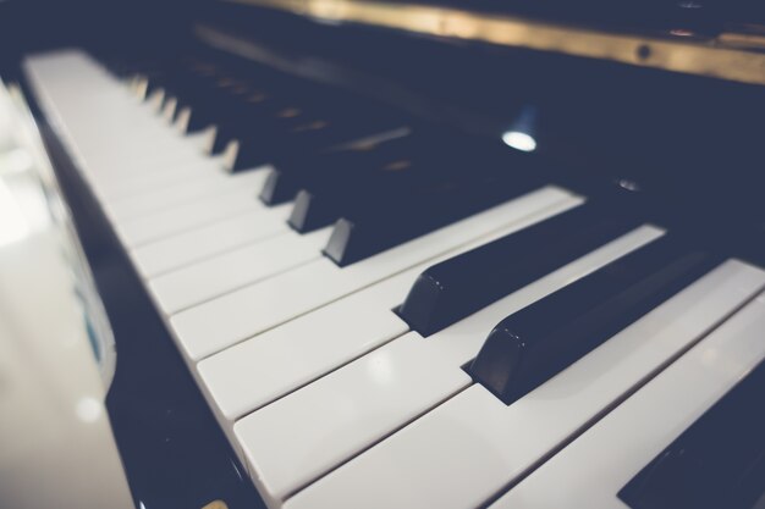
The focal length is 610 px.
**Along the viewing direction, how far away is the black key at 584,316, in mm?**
167mm.

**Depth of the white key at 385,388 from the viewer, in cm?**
Roughly 16.0cm.

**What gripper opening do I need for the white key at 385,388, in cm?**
2.0cm

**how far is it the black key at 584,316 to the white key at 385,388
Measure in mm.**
I get 58mm.

